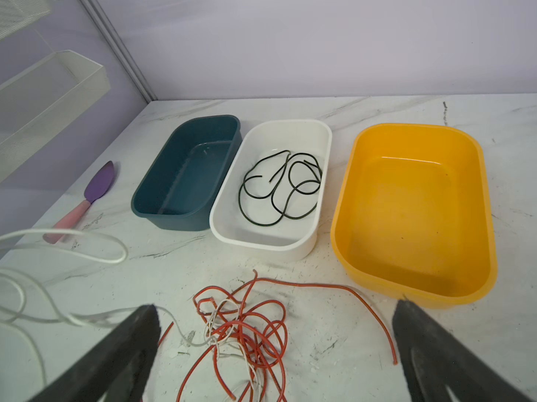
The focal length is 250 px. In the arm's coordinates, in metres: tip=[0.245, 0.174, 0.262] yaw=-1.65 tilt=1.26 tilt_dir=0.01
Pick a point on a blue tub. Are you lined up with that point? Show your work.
Blue tub: at (172, 221)
Where the gripper would land if lowered vertically: (333, 391)
Gap right in the image ≈ -0.212 m
Gap up in the image ≈ 0.199 m
Image right, in the arm's axes = (cos(yaw), sin(yaw)) = (cos(-1.65), sin(-1.65)) = (-0.079, -0.997)
Image up, in the arm's axes = (-sin(yaw), cos(yaw)) = (0.997, -0.079)
Move = gap right × image right + gap up × image up = -0.212 × (-0.079, -0.997) + 0.199 × (0.997, -0.079) = (0.215, 0.196) m
Target = tip + move = (0.245, 0.174) + (0.215, 0.196) = (0.460, 0.370) m
Length of the move = √(0.215² + 0.196²) = 0.291 m
Lined up (within 0.02 m)? 0.291 ≥ 0.02, so no
